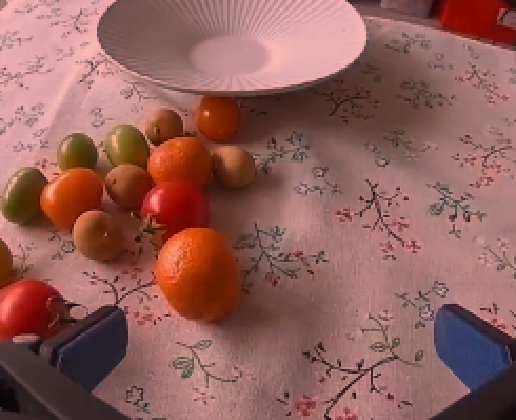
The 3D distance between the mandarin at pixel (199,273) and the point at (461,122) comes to 241 mm.
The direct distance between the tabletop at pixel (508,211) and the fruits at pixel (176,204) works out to 200 mm.
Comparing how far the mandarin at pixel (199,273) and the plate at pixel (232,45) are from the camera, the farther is the plate.
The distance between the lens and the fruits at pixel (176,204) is 223 mm.
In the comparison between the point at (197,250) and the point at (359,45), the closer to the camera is the point at (197,250).
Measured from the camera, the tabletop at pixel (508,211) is 268 mm away.
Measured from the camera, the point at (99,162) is 277 mm away.
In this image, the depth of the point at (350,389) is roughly 195 mm.
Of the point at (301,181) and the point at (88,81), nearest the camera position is the point at (301,181).
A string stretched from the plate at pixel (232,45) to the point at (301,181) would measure 153 mm.
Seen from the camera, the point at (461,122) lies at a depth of 329 mm.
